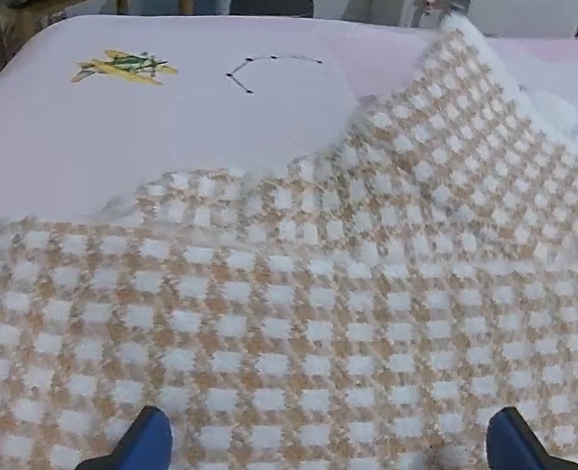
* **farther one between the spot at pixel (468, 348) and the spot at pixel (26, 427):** the spot at pixel (468, 348)
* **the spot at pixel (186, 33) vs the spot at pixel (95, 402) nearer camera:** the spot at pixel (95, 402)
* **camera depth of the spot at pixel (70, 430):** 10 cm
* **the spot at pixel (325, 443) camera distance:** 11 cm
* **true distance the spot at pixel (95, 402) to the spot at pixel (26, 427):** 2 cm
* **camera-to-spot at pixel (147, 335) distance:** 12 cm
